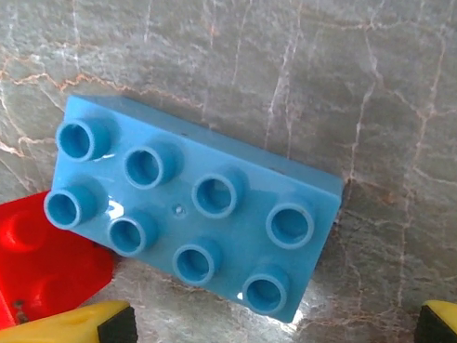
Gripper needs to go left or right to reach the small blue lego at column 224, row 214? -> Left!
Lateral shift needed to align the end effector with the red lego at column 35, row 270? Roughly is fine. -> 0.06 metres left, more or less.
